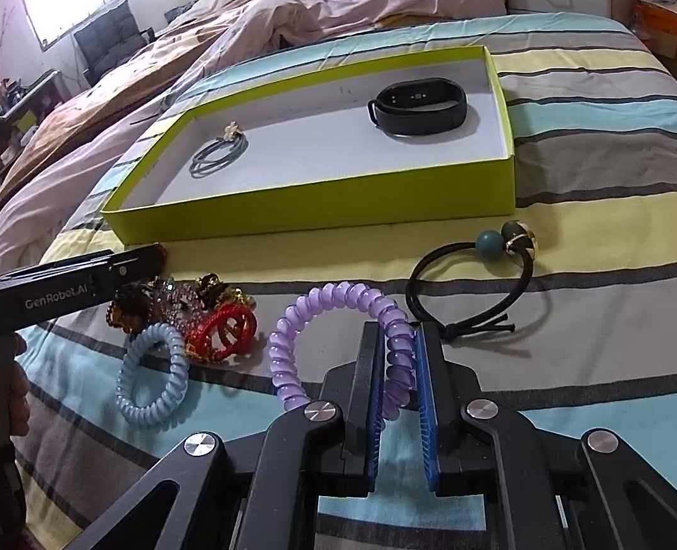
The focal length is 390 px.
(1) What's the depth of the surface at x=416, y=71 in this frame, in centimetres?
Solution: 26.2 centimeters or so.
(2) What's the depth of the surface at x=128, y=352 in this frame, in centimetres?
Solution: 18.5 centimeters or so.
(3) What's the depth of the surface at x=433, y=326 in this frame, in centimetres?
Solution: 11.5 centimeters or so.
(4) What's the depth of the surface at x=653, y=170 in this frame, in centimetres?
Solution: 15.3 centimeters or so.
(5) What's the depth of the surface at x=299, y=243 in this frame, in centimetres?
Solution: 20.8 centimeters or so.
